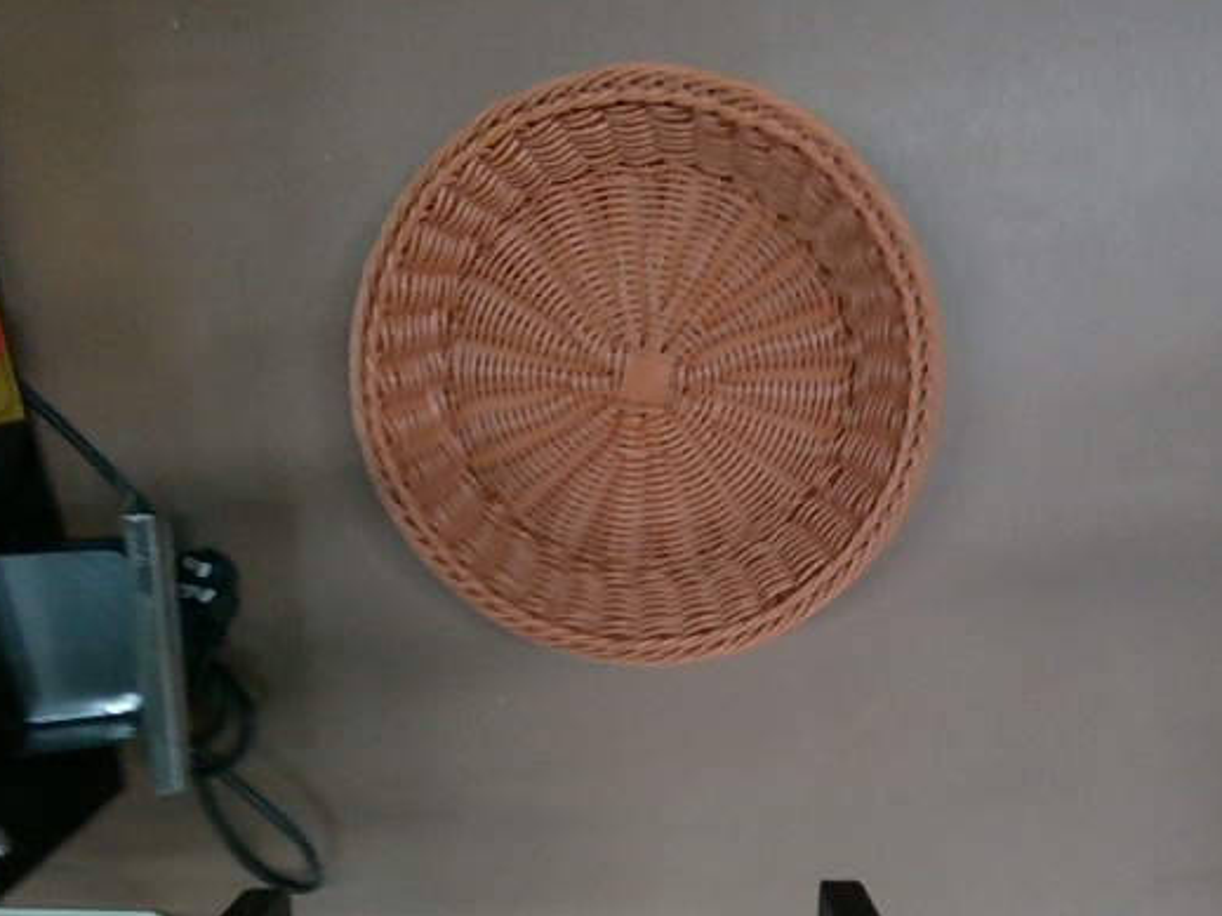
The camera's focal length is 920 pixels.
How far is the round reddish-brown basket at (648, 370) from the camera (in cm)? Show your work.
Physical span: about 29.1 cm
Edge pixels: (646, 67), (646, 660)
Span in the image = 660 - 67 = 593 px
Distance = focal length * physical span / span in the image = 920 * 29.1 / 593 = 45.1 cm
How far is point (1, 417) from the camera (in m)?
0.475
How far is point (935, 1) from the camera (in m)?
0.457
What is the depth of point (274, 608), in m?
0.538
